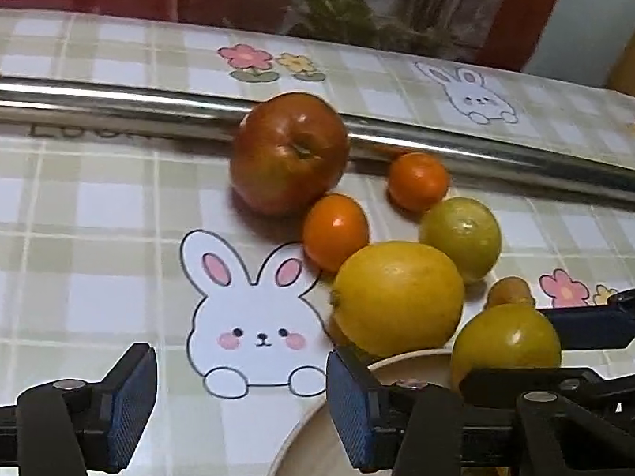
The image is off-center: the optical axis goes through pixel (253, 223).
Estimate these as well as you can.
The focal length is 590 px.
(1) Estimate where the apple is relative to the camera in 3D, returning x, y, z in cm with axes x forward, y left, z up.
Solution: (28.4, -2.6, 3.3)
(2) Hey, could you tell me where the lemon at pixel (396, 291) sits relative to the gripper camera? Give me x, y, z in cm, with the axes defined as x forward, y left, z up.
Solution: (24.5, -6.9, -3.2)
